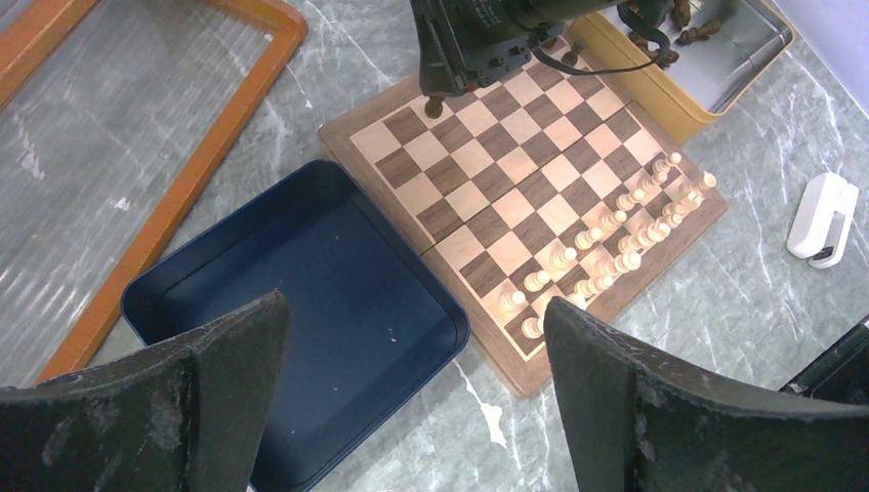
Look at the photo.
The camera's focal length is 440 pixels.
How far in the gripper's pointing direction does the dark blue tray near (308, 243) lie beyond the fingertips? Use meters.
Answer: ~0.16 meters
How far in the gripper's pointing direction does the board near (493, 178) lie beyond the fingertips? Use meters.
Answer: ~0.22 meters
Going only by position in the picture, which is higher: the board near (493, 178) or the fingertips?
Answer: The board near (493, 178)
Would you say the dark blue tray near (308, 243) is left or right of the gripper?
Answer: Left
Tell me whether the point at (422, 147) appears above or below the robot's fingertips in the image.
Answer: Above
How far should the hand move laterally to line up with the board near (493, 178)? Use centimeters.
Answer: Right: 6 centimeters
